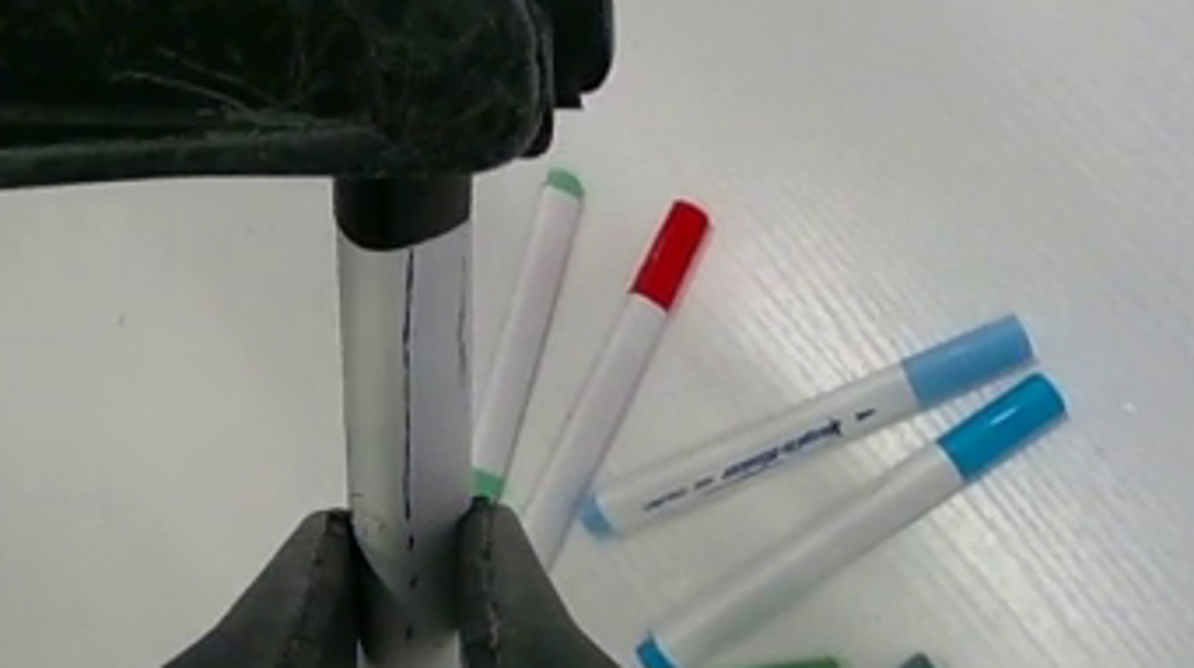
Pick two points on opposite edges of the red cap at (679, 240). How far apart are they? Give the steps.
True span ≈ 2.9 cm
Edge pixels: (651, 297), (697, 207)
Span in the image = sqrt((697 - 651)^2 + (297 - 207)^2) = 101 px
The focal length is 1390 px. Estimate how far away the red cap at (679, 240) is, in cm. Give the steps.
Depth = focal length * true span / span in the image = 1390 * 2.9 / 101 = 39.9 cm
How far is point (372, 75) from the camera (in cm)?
10.4
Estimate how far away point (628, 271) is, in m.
0.394
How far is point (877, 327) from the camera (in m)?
0.358
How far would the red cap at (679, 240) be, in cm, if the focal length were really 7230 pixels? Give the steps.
Depth = focal length * true span / span in the image = 7230 * 2.9 / 101 = 207.6 cm
